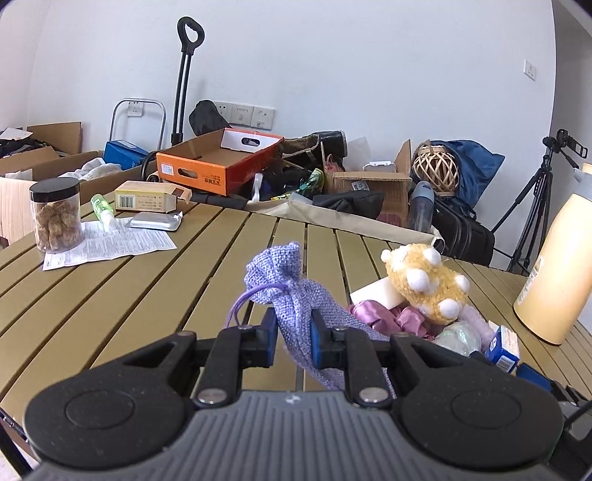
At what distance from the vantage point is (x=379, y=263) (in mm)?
474

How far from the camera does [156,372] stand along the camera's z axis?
0.208ft

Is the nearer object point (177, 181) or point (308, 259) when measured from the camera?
point (308, 259)

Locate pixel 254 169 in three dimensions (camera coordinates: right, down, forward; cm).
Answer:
(-10.7, -20.4, 70.2)

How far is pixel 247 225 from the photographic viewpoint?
51.5cm

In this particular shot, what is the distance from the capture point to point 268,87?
956 millimetres

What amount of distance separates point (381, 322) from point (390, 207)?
1.800 ft

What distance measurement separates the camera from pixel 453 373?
0.061m

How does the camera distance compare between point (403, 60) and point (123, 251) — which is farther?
point (403, 60)

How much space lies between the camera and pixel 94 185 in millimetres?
592

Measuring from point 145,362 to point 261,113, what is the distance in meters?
1.093

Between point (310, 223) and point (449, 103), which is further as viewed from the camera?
point (449, 103)

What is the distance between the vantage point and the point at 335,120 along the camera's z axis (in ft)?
3.263

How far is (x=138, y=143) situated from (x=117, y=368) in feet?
4.167

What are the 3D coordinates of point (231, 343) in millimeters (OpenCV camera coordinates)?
(-21, 31, 85)

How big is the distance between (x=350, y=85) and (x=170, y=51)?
2.559 ft

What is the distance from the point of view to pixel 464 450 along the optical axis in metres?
0.035
